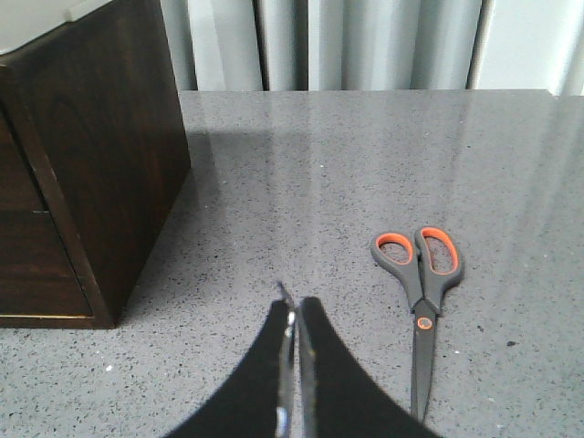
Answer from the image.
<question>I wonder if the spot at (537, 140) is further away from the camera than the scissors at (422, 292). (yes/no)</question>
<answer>Yes.</answer>
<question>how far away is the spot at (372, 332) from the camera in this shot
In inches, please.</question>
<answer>13.4</answer>
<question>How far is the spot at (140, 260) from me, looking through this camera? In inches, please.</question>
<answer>15.5</answer>
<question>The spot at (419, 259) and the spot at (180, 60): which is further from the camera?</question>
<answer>spot at (180, 60)</answer>
